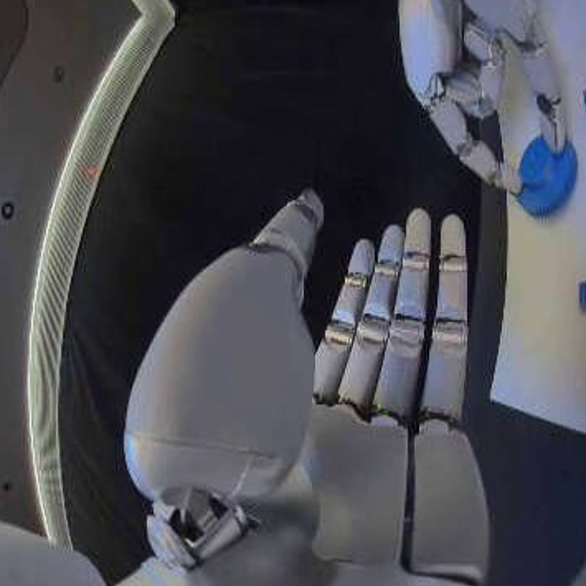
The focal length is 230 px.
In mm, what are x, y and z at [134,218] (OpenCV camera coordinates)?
(-436, -157, 511)

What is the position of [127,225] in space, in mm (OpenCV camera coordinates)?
(-461, -144, 514)

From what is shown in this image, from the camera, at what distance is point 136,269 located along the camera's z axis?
482mm

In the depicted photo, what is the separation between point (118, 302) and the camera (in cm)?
48.3

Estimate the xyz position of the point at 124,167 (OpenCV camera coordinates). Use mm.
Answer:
(-558, -323, 569)

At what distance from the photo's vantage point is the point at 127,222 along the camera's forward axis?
20.32 inches

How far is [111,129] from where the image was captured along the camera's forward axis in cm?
64.6

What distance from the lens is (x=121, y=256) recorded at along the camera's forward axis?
0.502 meters

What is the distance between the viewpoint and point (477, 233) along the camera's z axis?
0.770 ft

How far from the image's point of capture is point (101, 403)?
44.9 cm

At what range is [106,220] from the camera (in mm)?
549

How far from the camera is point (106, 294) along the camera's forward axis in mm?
497
